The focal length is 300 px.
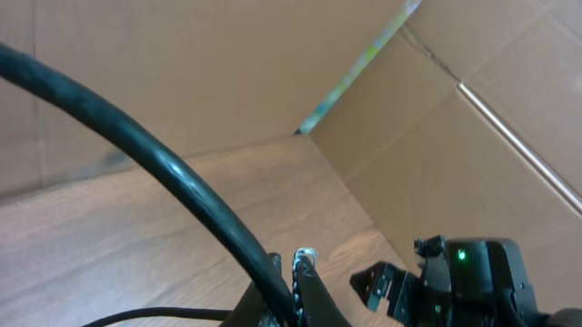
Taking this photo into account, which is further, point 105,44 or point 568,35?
point 568,35

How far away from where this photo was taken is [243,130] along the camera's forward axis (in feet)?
2.56

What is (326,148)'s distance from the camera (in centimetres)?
101.6

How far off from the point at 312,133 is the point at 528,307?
0.80 m

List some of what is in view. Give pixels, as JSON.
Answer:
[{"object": "thick black wire", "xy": [164, 168]}]

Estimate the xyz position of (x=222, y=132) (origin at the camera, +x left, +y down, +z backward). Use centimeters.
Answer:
(17.1, -7.8, -72.6)

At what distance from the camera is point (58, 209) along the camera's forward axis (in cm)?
50.9

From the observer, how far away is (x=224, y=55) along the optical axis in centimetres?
52.5

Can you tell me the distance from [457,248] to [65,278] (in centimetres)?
56.5

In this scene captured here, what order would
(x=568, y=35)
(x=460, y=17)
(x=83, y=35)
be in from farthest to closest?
(x=460, y=17), (x=568, y=35), (x=83, y=35)

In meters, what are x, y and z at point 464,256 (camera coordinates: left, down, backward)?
(-0.196, 0.106, -0.334)

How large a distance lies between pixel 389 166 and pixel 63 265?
78.6 centimetres

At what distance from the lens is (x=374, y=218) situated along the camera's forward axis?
0.94m

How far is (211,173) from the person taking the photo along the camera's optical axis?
0.73 meters

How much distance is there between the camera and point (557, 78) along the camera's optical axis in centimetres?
59.3

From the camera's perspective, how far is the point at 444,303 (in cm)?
35.7

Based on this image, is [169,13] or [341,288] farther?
[341,288]

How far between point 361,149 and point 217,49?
1.854 feet
